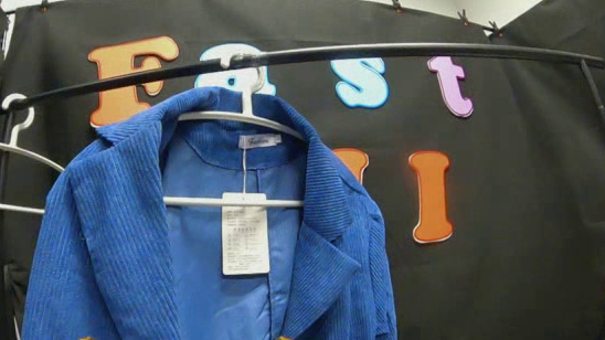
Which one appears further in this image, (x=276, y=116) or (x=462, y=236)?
(x=462, y=236)

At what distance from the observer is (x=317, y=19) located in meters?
1.131

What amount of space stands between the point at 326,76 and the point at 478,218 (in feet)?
2.165

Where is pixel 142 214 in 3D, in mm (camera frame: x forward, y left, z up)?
(236, 115, -38)

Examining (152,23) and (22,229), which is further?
(152,23)

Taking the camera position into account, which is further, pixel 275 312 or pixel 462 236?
pixel 462 236

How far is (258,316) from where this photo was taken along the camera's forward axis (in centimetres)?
28.1

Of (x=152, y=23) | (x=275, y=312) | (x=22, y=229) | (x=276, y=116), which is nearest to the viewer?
(x=275, y=312)

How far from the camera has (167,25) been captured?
104.0 centimetres

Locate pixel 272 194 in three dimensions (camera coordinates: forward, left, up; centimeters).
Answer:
(32.7, 2.8, -2.6)

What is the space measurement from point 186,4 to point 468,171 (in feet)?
3.657

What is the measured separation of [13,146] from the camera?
390 mm

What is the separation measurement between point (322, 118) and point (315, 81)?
141mm

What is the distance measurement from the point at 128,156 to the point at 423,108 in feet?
3.126

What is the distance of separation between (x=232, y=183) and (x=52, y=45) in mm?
1080

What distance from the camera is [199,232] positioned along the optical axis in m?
0.292

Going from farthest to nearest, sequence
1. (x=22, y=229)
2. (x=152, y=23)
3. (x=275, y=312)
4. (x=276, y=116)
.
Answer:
(x=152, y=23) > (x=22, y=229) > (x=276, y=116) > (x=275, y=312)

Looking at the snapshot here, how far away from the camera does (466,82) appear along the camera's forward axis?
1040 mm

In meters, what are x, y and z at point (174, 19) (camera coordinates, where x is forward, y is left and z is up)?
(1.056, 0.399, 0.598)

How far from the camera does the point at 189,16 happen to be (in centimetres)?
107.3

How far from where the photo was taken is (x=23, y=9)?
0.887 m

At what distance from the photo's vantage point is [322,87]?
104.4 centimetres

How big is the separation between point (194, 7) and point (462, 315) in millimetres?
1425
